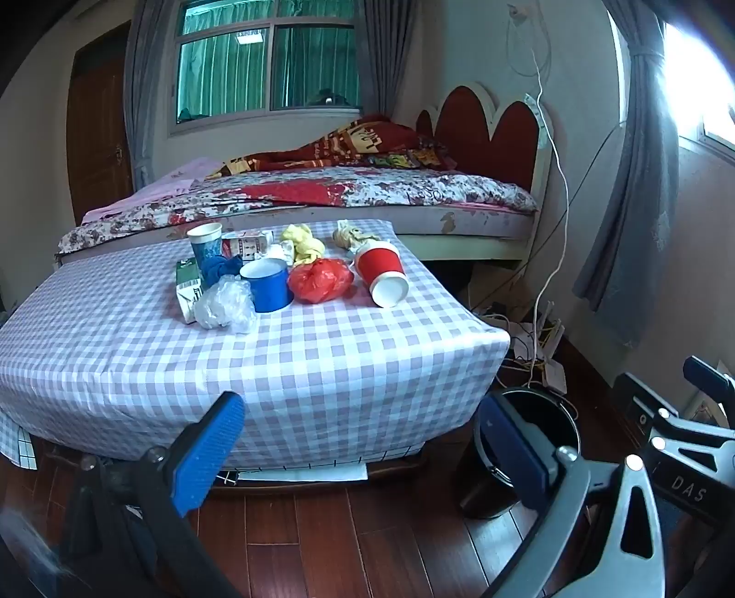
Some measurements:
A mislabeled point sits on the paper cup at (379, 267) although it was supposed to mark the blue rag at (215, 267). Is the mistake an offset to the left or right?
Right
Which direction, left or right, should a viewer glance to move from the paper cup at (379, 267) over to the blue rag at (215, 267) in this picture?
Left
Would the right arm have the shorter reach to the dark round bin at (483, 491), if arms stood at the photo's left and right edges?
Yes
